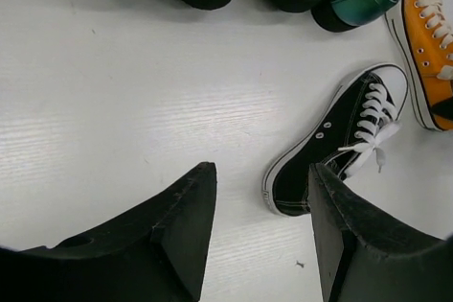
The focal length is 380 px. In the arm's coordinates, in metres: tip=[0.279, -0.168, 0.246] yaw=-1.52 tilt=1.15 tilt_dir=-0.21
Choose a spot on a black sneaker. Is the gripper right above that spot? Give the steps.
Black sneaker: at (360, 120)
Spot straight below the gripper: (146, 187)
Gap right in the image ≈ 0.213 m
Gap up in the image ≈ 0.075 m
Image right, in the arm's axes = (cos(yaw), sin(yaw)) = (cos(-1.52), sin(-1.52)) = (0.051, -0.999)
Image up, in the arm's axes = (-sin(yaw), cos(yaw)) = (0.999, 0.051)
Move = gap right · image right + gap up · image up = 0.213 · (0.051, -0.999) + 0.075 · (0.999, 0.051) = (0.086, -0.209) m
New position = tip + move = (0.279, -0.168) + (0.086, -0.209) = (0.365, -0.377) m
Length of the move = √(0.086² + (-0.209)²) = 0.226 m
Lined up (within 0.02 m)? 0.226 ≥ 0.02, so no
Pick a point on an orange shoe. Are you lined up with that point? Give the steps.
Orange shoe: at (437, 59)
Spot straight below the gripper: (146, 187)
Gap right in the image ≈ 0.361 m
Gap up in the image ≈ 0.176 m
Image right, in the arm's axes = (cos(yaw), sin(yaw)) = (cos(-1.52), sin(-1.52)) = (0.051, -0.999)
Image up, in the arm's axes = (-sin(yaw), cos(yaw)) = (0.999, 0.051)
Move = gap right · image right + gap up · image up = 0.361 · (0.051, -0.999) + 0.176 · (0.999, 0.051) = (0.194, -0.352) m
New position = tip + move = (0.279, -0.168) + (0.194, -0.352) = (0.473, -0.520) m
Length of the move = √(0.194² + (-0.352)²) = 0.402 m
Lined up (within 0.02 m)? 0.402 ≥ 0.02, so no
